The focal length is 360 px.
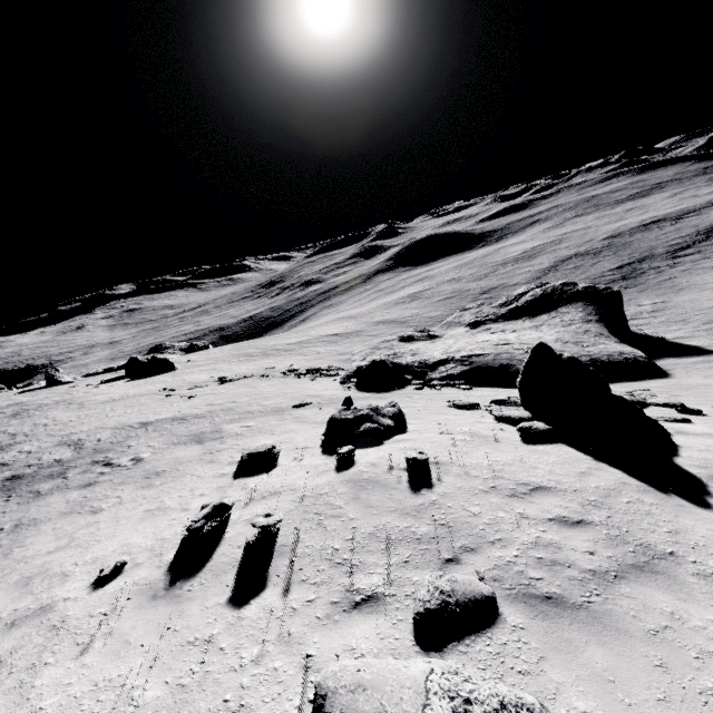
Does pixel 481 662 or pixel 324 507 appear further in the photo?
pixel 324 507

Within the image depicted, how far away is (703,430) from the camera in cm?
1072

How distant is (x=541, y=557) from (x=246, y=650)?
427cm

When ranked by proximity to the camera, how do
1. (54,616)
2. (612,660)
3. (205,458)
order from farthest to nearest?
(205,458), (54,616), (612,660)

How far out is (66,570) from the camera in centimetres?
745

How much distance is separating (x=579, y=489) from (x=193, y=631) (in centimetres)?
715

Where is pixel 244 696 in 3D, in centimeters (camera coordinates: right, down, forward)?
(-118, 360, 377)

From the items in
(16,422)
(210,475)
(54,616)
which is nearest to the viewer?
(54,616)

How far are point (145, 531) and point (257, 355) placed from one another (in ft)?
135

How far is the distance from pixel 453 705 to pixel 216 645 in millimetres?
3065

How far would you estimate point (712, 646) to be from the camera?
3926 millimetres

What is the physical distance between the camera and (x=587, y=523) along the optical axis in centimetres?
609

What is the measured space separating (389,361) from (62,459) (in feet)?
61.1

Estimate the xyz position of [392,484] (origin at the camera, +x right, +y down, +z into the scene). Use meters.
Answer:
(0.78, 2.75, 7.70)

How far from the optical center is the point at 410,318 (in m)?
59.2

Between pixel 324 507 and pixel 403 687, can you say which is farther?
pixel 324 507

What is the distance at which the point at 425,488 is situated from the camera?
24.2ft

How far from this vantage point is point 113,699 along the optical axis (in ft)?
13.2

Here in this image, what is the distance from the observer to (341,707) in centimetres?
317

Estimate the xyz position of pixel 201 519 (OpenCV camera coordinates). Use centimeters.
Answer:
(-310, 325, 711)

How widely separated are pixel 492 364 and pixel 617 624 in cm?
2024

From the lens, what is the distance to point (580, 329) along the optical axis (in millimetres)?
28500

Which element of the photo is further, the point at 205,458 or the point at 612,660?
the point at 205,458
